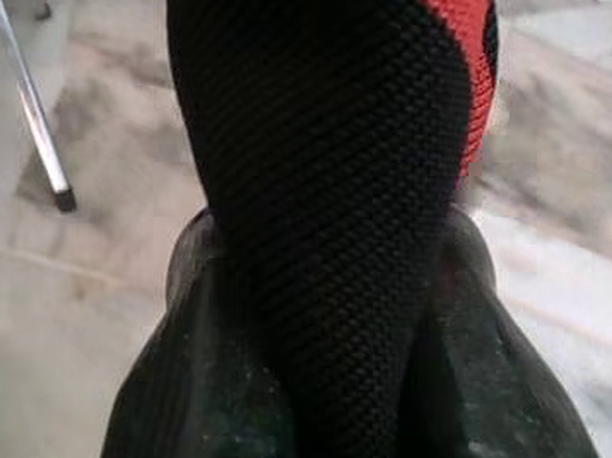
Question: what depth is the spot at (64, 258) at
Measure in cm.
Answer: The depth is 89.0cm.

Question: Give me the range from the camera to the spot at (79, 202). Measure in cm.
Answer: It's 94.0cm away.

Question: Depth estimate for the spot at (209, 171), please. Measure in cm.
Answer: It's about 6.2cm away.

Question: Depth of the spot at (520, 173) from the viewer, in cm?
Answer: The camera is 96.0cm from the spot at (520, 173).

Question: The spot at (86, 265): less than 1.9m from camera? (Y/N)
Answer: Y

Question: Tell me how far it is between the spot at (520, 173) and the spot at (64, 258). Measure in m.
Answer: It comes to 0.626m.

